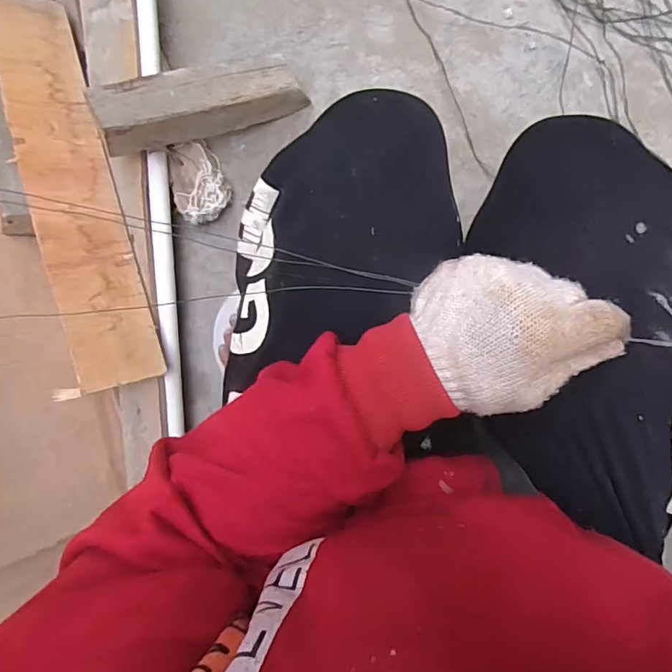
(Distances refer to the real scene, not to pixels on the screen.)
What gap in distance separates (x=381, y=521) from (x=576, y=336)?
0.151 metres

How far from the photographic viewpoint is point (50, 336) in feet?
1.858

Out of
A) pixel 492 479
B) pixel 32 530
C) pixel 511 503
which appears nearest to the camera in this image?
pixel 511 503

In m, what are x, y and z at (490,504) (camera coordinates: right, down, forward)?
(0.094, 0.101, 0.290)

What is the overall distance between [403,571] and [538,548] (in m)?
0.072

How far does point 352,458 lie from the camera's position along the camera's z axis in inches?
10.69

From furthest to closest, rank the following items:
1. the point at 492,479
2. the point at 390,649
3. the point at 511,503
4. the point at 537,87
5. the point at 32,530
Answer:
the point at 537,87, the point at 32,530, the point at 492,479, the point at 511,503, the point at 390,649

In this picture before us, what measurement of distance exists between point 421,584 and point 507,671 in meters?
0.050

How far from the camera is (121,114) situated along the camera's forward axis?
0.495m

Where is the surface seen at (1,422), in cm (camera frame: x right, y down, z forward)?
(-33.7, 8.7, 52.2)

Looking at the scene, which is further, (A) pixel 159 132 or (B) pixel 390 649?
(A) pixel 159 132

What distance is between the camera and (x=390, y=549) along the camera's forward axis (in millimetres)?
257

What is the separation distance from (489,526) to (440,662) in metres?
0.087

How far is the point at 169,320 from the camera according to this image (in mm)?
587

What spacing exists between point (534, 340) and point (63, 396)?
0.464m

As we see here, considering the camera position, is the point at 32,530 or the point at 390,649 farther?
the point at 32,530

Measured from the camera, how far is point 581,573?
0.234m

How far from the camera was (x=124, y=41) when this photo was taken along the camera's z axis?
577mm

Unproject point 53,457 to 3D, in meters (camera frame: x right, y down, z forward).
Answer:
(-0.299, 0.129, 0.546)

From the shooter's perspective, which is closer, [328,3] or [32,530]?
[32,530]

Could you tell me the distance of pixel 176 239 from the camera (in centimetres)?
59.4

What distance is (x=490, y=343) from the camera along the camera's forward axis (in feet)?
0.831

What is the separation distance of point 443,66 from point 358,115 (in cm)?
34.4
